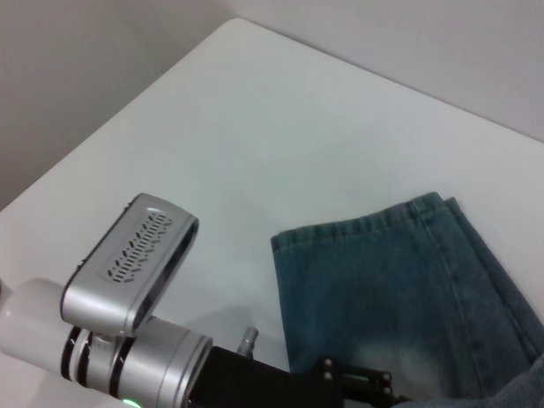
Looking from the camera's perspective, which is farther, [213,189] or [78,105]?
[78,105]

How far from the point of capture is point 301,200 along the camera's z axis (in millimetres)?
585

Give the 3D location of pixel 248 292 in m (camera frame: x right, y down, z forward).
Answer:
(-0.024, 0.090, 0.542)

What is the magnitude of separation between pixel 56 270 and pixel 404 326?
451 mm

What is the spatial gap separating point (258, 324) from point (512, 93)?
0.314 metres

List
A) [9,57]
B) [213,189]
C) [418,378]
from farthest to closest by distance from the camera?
[9,57], [213,189], [418,378]

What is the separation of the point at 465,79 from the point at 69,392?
1.667ft

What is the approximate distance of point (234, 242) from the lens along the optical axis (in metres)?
0.590

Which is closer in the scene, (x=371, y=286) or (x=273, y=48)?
(x=371, y=286)

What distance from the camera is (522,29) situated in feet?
1.314

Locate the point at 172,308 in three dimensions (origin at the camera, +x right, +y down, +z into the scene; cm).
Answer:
(-10.6, 11.2, 57.1)

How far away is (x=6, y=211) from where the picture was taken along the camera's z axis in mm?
817

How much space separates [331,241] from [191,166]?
0.823 feet

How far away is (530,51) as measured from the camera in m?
0.413

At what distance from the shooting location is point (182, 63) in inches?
34.18

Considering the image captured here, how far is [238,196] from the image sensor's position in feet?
2.070

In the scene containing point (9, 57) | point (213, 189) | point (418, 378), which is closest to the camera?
point (418, 378)

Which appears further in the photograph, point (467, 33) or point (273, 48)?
point (273, 48)

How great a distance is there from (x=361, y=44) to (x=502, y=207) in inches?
9.86

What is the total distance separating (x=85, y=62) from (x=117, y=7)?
0.412ft

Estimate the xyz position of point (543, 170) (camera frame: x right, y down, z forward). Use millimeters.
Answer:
(245, -30, 483)

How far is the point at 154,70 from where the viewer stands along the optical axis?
1.123m

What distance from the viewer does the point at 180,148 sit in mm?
734
